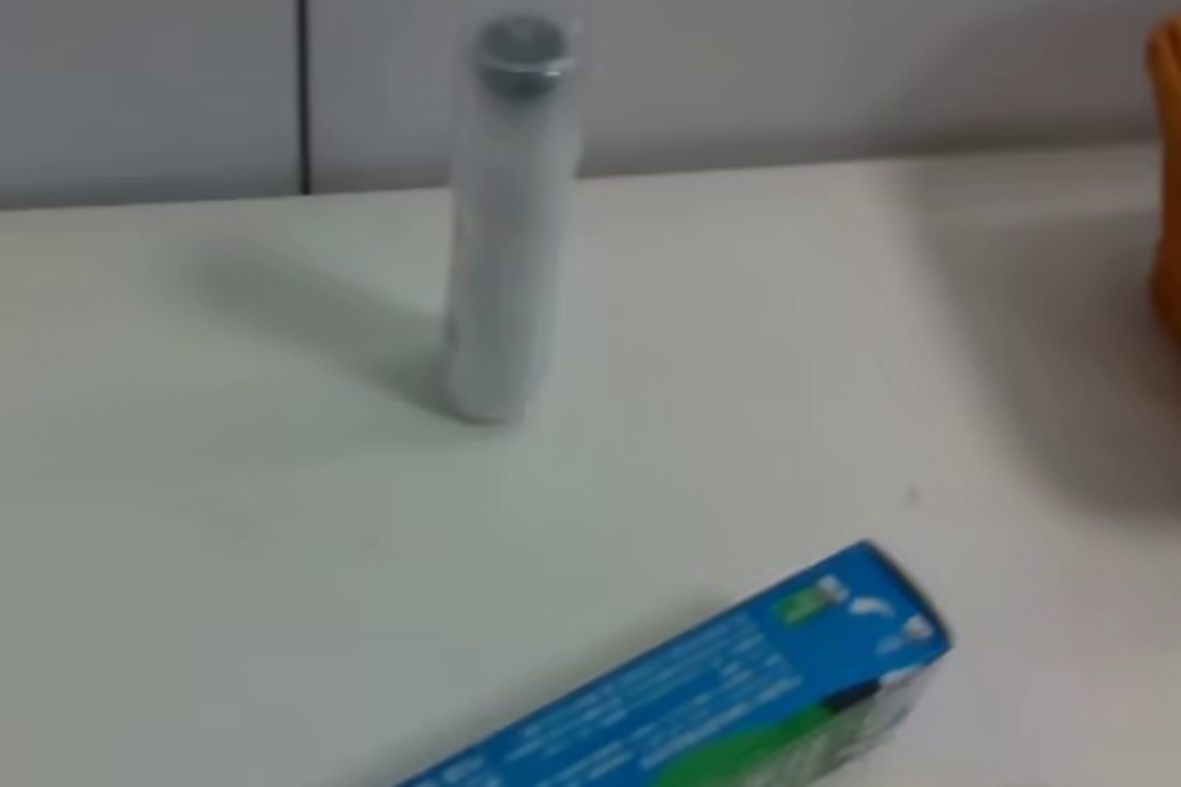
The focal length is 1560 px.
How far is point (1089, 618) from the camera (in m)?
0.52
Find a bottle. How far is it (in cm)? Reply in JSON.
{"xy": [518, 145], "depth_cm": 46.4}
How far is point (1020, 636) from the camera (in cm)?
51.6
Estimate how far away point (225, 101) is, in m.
0.61
